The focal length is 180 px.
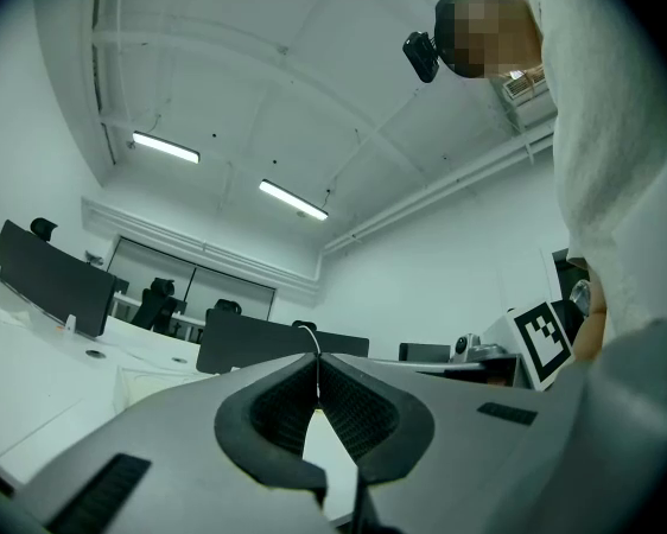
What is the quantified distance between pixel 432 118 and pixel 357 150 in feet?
3.542

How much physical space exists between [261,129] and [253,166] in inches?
25.74

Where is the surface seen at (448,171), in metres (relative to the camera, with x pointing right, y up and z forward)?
(1.799, 1.472, 2.380)

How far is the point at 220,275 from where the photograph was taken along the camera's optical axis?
3261 millimetres

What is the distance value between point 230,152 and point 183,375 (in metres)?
3.279

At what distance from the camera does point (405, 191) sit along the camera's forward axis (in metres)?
2.917

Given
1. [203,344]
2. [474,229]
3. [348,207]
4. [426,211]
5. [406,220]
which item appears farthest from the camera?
[348,207]

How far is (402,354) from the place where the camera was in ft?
3.766

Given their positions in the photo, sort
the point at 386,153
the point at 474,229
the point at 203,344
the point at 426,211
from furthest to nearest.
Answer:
1. the point at 426,211
2. the point at 386,153
3. the point at 474,229
4. the point at 203,344

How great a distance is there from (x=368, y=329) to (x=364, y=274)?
3.311ft

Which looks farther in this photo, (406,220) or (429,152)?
(406,220)

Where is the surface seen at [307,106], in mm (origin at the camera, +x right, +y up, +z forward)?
(-282, 2063, 1823)

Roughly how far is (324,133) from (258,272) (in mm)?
2748

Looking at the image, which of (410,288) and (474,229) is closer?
(474,229)

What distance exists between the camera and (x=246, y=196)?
3.238 meters

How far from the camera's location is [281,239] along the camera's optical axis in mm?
3942

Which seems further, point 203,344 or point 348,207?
point 348,207

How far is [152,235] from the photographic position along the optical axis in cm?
238.6

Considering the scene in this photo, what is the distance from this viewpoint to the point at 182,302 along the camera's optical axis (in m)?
2.408

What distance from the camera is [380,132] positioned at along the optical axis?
204.4 centimetres

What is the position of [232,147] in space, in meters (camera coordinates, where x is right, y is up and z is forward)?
(-1.614, 1.968, 2.333)

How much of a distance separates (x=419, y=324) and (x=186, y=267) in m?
4.168

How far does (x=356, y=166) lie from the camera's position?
8.600 ft
